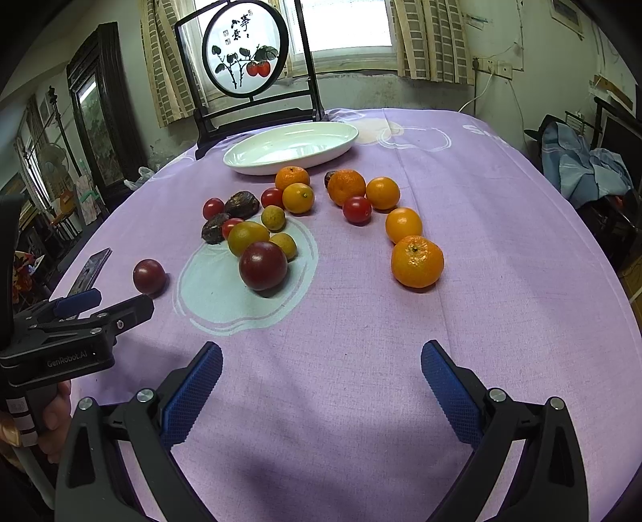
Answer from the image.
How far apart, point to point, are pixel (332,266) and pixel (178,384)?
(A) 0.078 meters
(B) 0.351 meters
(C) 0.037 meters
(D) 0.165 meters
Answer:
(D) 0.165 meters
Does pixel (328,284) or pixel (178,384) sit farther from the camera?
(A) pixel (178,384)
(B) pixel (328,284)
Answer:
(B) pixel (328,284)
Which is the more distant of pixel (332,266) and pixel (457,425)?
(A) pixel (457,425)
(B) pixel (332,266)
Answer:
(B) pixel (332,266)
Estimate the distance between the camera and pixel (378,292).
(A) 0.191 meters
(B) 0.832 meters
(C) 0.399 meters
Answer:
(A) 0.191 meters
At what distance from the camera does pixel (338,270) appear?
(A) 0.101 meters
(B) 0.047 meters
(C) 0.022 meters
(D) 0.214 meters
Answer:
(D) 0.214 meters
Checking: how far is pixel (170,350) from my camera right now?
(A) 0.124 meters
(B) 0.179 meters
Answer:
(B) 0.179 meters
